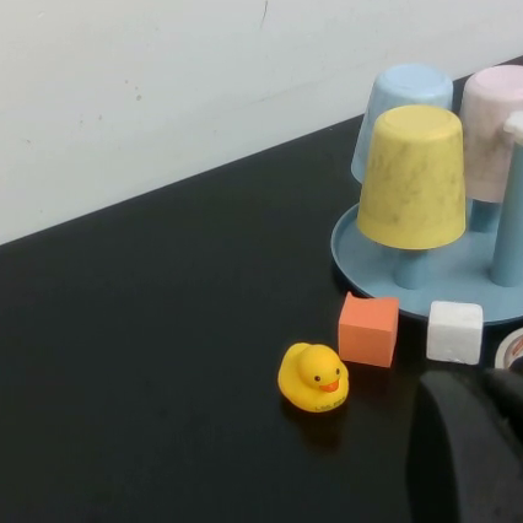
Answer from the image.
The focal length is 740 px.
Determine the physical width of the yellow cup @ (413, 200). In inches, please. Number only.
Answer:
2.8
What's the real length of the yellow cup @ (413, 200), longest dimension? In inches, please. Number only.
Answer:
4.3
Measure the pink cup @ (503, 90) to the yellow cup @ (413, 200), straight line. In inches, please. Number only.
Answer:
4.6
